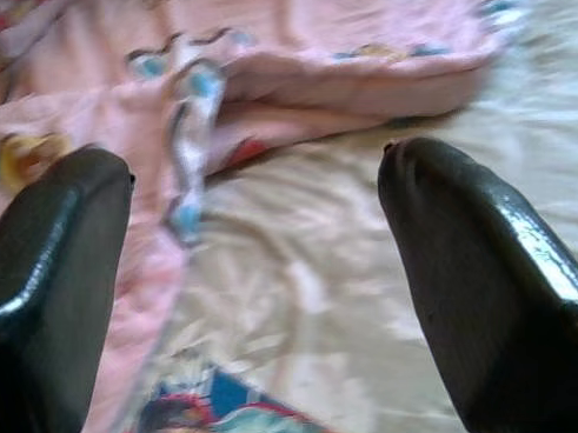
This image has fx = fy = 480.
In camera coordinates, the surface at (134, 364) has a depth of 13 in.
The scene depth at the surface at (114, 45) is 23 in.
The surface at (145, 124) lies at roughly 18 in from the camera.
